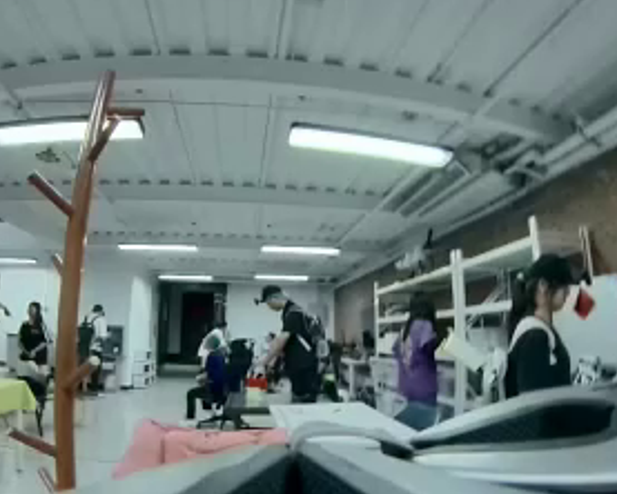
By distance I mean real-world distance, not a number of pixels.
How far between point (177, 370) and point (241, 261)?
1.780m

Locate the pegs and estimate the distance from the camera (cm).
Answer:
[50, 192], 44.4 cm

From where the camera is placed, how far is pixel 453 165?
279.2cm

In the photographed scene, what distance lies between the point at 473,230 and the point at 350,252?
1.709 metres

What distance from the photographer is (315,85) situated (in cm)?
194.0

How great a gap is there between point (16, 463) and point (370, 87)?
12.451 ft

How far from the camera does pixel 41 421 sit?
8.768 ft

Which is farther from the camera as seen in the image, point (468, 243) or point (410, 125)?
point (468, 243)

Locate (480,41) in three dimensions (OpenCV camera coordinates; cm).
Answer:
(101.5, -123.3, 175.5)

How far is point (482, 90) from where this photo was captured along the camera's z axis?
217.4 cm

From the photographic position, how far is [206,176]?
3.415 m

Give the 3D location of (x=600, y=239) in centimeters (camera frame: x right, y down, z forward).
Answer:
(225.0, -11.1, 217.3)

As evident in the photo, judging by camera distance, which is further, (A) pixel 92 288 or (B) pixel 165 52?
(A) pixel 92 288

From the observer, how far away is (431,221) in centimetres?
402.0

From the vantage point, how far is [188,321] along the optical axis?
14.572ft

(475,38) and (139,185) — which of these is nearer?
(475,38)

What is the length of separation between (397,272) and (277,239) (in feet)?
5.499

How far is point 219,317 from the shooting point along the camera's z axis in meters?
4.304
